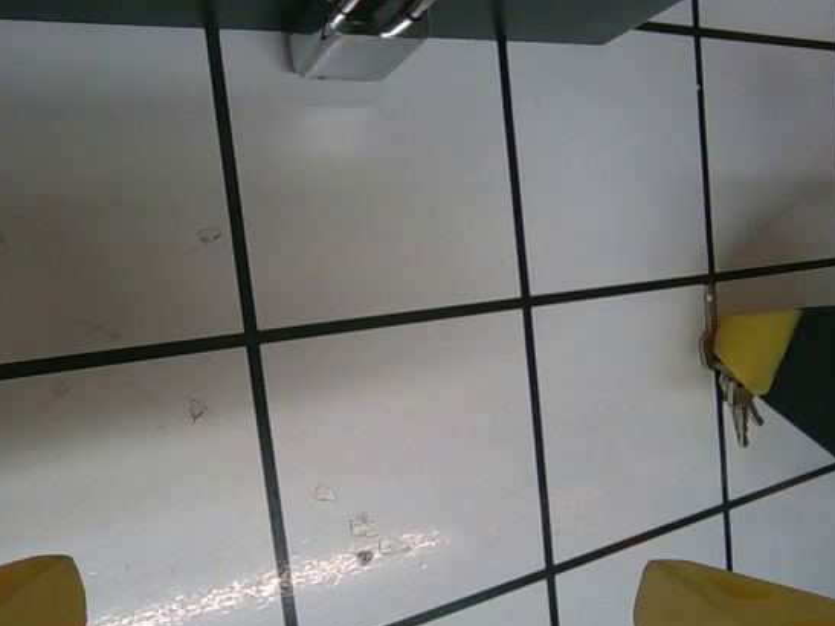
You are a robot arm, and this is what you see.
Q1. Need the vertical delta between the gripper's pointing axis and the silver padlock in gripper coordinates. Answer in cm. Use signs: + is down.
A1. -8.0

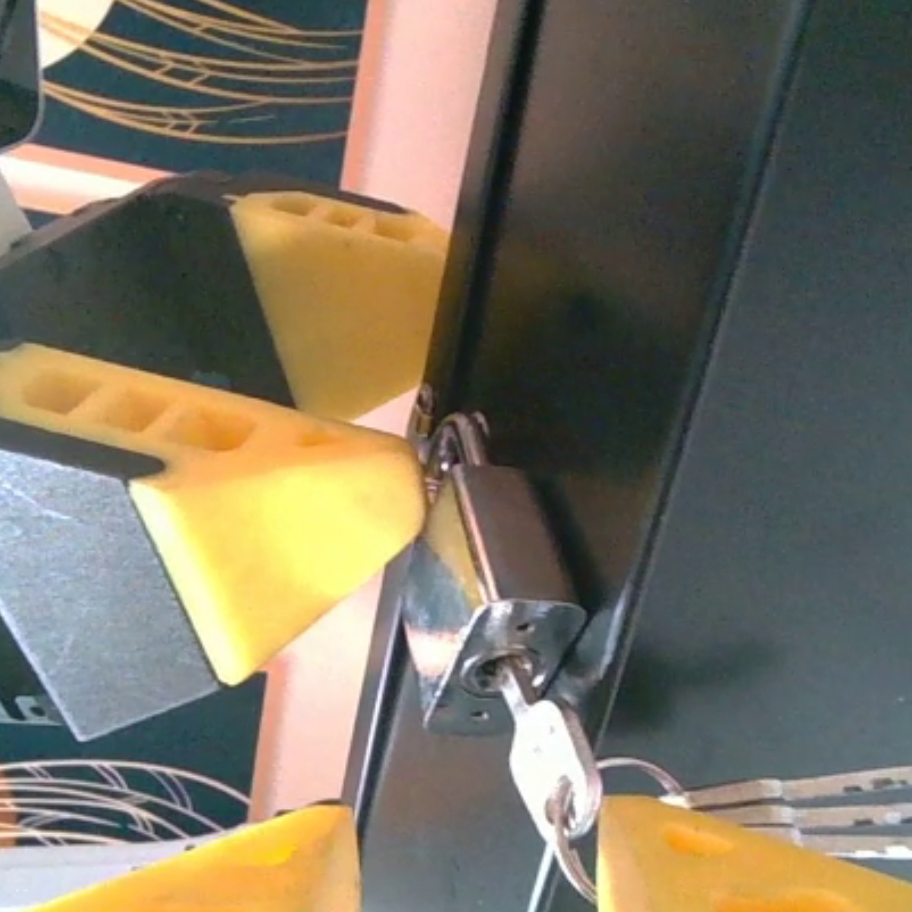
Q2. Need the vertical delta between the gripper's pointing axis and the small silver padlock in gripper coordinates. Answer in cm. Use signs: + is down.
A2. -1.5

